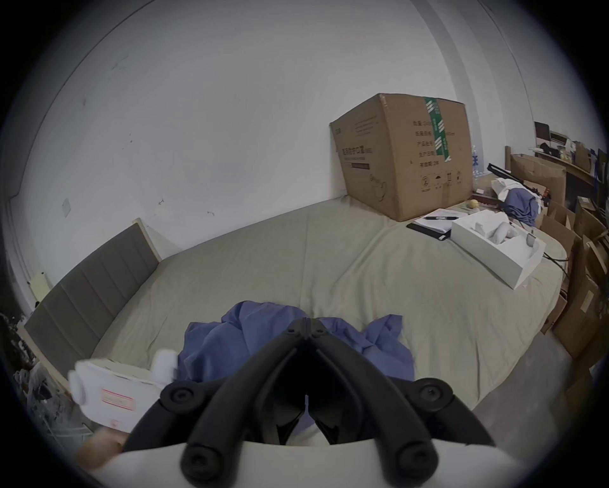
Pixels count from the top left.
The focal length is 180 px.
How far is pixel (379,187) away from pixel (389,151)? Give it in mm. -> 200 mm or so.
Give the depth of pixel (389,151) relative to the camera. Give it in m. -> It's 0.551 m away.
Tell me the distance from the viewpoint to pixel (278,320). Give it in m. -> I'd estimate 0.338 m.
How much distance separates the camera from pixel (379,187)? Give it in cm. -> Close to 73.1 cm.
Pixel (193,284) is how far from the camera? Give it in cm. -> The camera is 64.2 cm from pixel (193,284).
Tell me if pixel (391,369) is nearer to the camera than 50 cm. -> Yes
